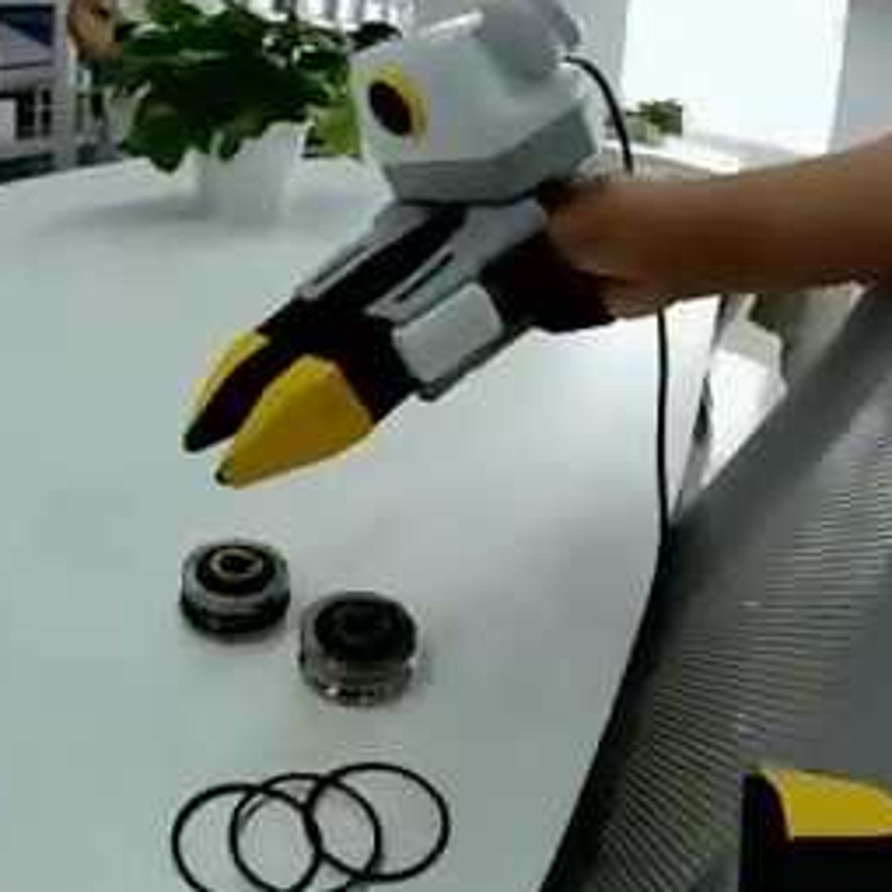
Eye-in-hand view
**Dragging the potted plant at (232,85) to the right in the image: away from the centre or toward the centre?**
toward the centre

**Someone sees this photo reflected in a mirror. Which half, left or right, should they look at to find the potted plant at (232,85)?**
right

**Where would you grab the wheels at (236,592), its left or right side, to pull it out toward the nearest side edge of the image?**
left

**Rotate the picture 90 degrees clockwise: which edge, bottom or top, is the wheels at (236,592) now closer to?**
top

